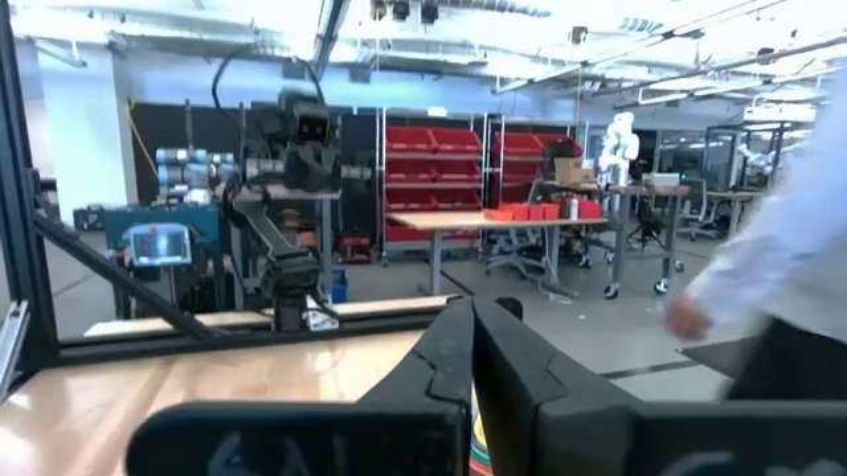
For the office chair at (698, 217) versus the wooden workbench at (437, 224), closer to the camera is the wooden workbench.
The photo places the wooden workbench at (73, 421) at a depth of 20 inches.
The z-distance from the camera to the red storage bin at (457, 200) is 177 inches.
